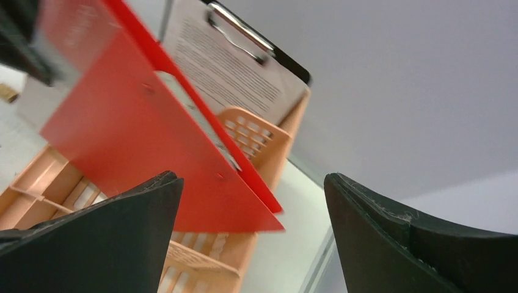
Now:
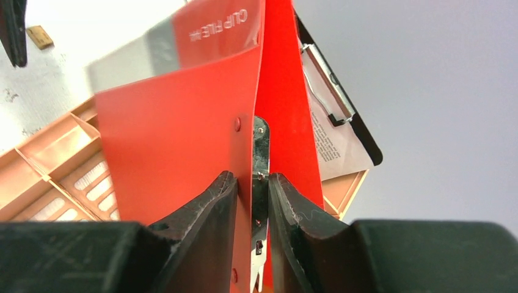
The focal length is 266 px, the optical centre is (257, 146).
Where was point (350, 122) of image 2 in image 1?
[273, 56]
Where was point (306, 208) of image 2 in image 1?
on the gripper
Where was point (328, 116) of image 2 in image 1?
[255, 59]
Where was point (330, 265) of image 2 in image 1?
on the gripper
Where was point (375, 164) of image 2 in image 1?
[307, 83]
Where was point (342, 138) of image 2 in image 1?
[274, 73]
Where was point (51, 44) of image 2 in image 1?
[17, 95]
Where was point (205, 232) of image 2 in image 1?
on the gripper
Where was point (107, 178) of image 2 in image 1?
[101, 192]
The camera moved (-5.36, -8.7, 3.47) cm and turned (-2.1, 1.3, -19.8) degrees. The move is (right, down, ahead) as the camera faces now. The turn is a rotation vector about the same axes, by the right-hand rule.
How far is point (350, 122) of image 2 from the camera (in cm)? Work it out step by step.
In image 1: (273, 56)
Lens distortion: small
Without the rotation = (273, 56) rotated by (2.1, -1.3, 19.8) degrees = (299, 55)
Shift in y = 55 - 122 = -67 px
Pixels from centre = 55 - 146 = -91 px
Depth = (focal length * move down - pixels from centre * move ahead) / shift = (266 * (-8.7) - (-91) * 3.47) / (-67) = (-2314.2 - (-315.77)) / (-67) = -1998.43 / (-67) = 29.8 cm
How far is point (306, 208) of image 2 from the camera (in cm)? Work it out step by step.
In image 1: it moves with the camera, so can't triangulate
Estimated depth ≈ 9.1 cm
